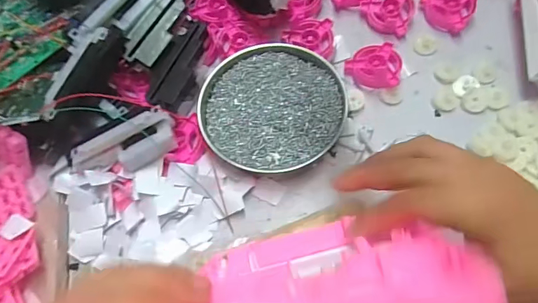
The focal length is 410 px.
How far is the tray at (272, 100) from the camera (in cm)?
39.1
